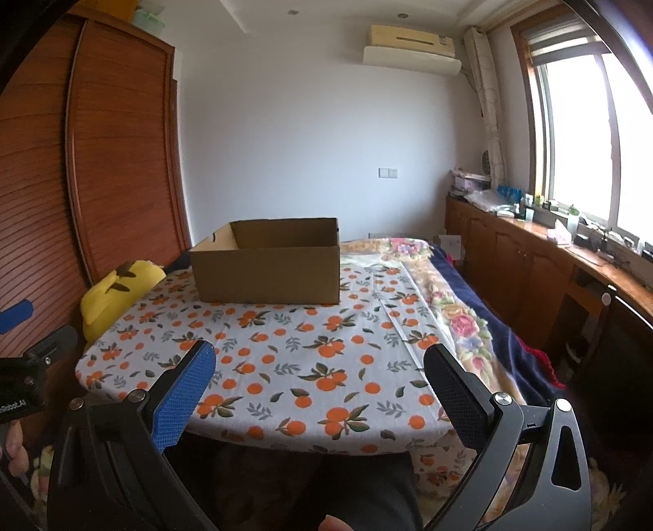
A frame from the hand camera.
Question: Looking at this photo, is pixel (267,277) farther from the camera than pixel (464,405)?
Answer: Yes

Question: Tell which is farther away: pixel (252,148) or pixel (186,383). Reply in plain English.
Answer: That's pixel (252,148).

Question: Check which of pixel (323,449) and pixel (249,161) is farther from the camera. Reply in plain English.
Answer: Farther: pixel (249,161)

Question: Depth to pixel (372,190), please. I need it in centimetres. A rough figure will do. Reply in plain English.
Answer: Its depth is about 216 cm.

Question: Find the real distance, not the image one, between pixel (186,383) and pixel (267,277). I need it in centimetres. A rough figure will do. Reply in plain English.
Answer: Just about 41 cm.

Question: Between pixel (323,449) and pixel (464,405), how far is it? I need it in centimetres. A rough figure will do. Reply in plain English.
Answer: ~24 cm

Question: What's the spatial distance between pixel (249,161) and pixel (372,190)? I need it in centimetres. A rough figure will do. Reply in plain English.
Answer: That's roughly 115 cm.

